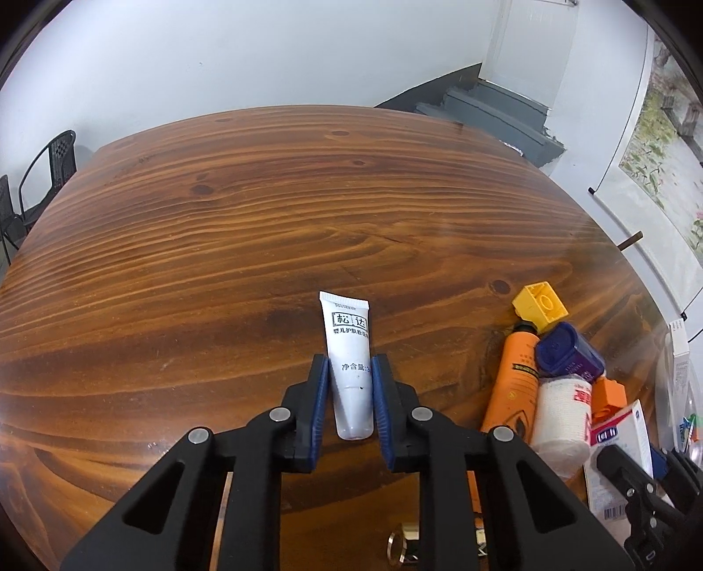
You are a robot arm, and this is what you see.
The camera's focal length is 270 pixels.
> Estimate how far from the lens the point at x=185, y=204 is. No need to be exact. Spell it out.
twenty centimetres
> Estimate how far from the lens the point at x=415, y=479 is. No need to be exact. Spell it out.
ten centimetres
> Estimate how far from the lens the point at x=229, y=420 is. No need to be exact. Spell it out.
eleven centimetres
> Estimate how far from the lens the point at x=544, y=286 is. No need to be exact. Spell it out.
sixteen centimetres
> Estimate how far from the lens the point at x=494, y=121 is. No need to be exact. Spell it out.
one hundred fourteen centimetres
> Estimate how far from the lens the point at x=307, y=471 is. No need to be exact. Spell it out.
seven centimetres
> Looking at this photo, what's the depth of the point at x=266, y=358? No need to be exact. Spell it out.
thirteen centimetres
